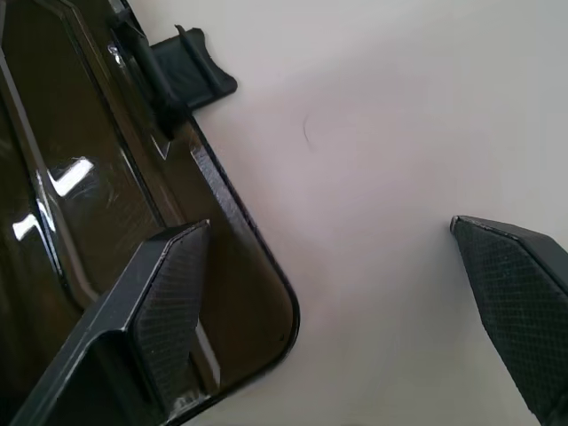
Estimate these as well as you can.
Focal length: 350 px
From where the picture was taken, the spot at (183,218) is about 10 centimetres away.
Seen from the camera, the spot at (378,358) lies at a depth of 9 centimetres.
The segment joining the spot at (378,358) and the spot at (180,91) has a length of 10 centimetres.
From the camera's viewpoint, the closer of the spot at (503,287) and the spot at (337,151) is the spot at (503,287).
The spot at (180,91) sits 12 centimetres from the camera.
Of the spot at (167,406) and the spot at (398,279), the shallower in depth is the spot at (167,406).
